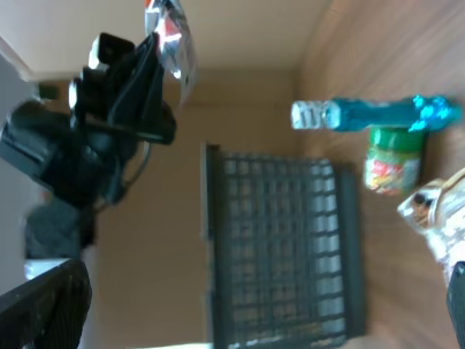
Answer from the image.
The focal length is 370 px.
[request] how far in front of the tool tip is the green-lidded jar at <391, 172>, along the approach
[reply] about 33cm
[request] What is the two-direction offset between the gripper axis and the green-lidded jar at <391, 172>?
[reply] right: 15cm, down: 15cm
